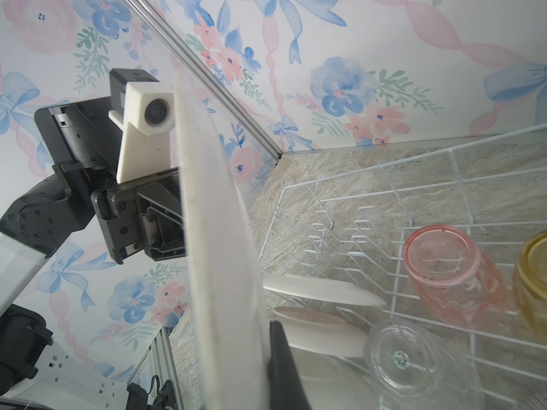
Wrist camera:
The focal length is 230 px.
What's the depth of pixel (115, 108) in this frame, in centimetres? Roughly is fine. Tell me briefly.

It's roughly 17 centimetres from the lens.

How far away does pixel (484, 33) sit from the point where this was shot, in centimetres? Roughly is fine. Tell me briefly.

Its depth is about 32 centimetres.

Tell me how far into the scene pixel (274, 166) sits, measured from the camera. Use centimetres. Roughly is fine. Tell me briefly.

It's 94 centimetres away.

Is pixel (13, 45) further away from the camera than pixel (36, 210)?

yes

